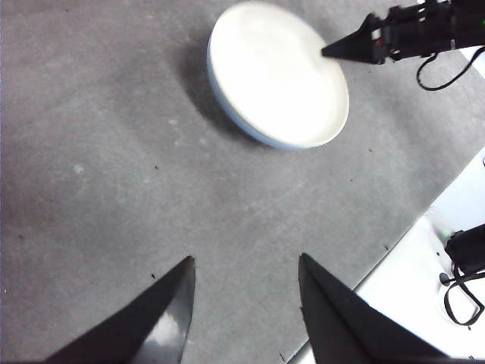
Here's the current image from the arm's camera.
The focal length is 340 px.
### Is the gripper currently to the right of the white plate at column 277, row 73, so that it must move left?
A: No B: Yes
A

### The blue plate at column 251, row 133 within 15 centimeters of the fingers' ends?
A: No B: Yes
A

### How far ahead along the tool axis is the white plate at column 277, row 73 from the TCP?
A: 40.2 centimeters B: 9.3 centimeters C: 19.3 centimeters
A

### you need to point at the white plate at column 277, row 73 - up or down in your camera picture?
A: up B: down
A

